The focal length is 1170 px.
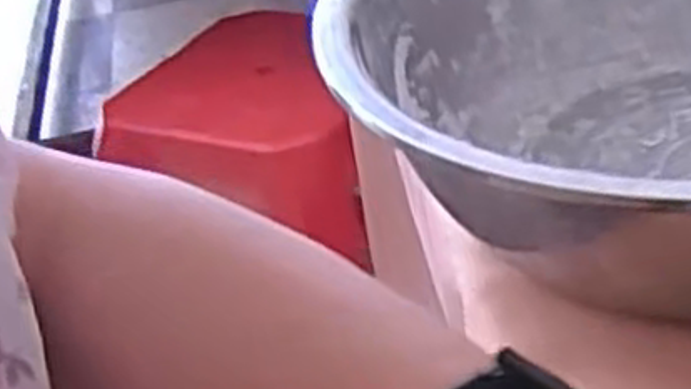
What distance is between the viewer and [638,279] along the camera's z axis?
0.436m

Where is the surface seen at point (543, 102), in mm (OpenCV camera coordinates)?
(104, -48, 607)

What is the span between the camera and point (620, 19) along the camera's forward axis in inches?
24.99

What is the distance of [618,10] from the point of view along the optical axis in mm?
635

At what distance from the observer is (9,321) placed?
10.25 inches

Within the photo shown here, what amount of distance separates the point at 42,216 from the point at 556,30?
15.55 inches

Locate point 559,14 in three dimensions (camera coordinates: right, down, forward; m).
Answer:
(0.118, -0.099, 0.632)

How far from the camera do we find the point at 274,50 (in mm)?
1304

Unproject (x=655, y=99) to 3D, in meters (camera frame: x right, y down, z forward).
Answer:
(0.163, -0.050, 0.600)

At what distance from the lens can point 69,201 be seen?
0.297 meters

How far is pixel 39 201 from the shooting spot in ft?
0.972

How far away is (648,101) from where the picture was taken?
60.0 cm

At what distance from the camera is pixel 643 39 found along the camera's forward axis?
63.3 cm
